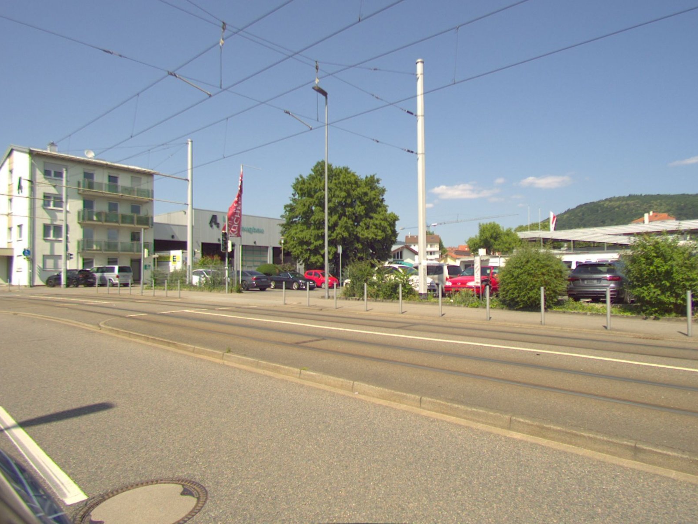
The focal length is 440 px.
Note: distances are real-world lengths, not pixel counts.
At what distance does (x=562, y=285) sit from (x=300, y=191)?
3194 centimetres

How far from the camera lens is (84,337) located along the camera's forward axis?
10199 millimetres

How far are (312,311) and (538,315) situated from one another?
7.53 meters

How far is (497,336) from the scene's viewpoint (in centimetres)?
888

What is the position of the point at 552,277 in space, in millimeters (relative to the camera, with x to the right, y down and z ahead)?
(6139, 459, 12880)

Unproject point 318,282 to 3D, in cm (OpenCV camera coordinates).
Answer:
(-264, 175, 3859)

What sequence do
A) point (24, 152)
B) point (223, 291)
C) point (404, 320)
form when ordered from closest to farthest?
point (404, 320) < point (223, 291) < point (24, 152)

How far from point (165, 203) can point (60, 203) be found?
15.9m

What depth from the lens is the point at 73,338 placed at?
10.1 m

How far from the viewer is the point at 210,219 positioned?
53576 mm

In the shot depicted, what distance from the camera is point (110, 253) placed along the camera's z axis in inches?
1720

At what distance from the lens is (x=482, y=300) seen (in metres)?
15.4

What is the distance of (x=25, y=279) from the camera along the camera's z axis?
1571 inches

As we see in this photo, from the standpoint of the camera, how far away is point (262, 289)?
103 ft

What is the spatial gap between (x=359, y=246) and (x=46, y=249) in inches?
1120

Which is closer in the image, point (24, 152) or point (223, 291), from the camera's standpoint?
point (223, 291)

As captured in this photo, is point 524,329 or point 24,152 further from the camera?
point 24,152

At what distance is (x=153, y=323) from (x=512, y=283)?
34.4ft

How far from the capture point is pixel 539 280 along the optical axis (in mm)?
12906

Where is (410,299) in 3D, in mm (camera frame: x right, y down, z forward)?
(2413, 1415, 16948)

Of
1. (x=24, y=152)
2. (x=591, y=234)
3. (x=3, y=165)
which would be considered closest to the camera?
(x=24, y=152)

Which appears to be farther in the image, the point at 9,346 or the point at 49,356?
the point at 9,346

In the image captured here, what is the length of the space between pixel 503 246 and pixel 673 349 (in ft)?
219
